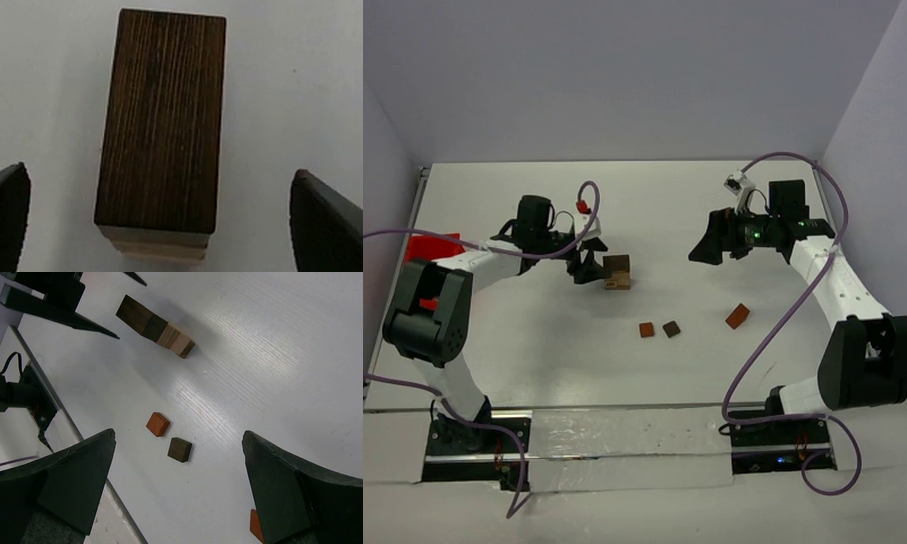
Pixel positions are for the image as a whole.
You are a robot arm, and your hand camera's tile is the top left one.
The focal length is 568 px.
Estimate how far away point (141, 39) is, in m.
0.15
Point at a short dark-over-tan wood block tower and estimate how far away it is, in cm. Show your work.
Location: (164, 118)
Edges: (104, 130), (219, 140)
Size in pixels = √((219 - 104)² + (140 - 130)²) = 115 px
Physical size ≈ 2.9 cm
Depth = focal length · physical size / size in pixels = 568 · 2.9 / 115 = 14.3 cm
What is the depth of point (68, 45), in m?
0.27
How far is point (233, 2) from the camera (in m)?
0.28
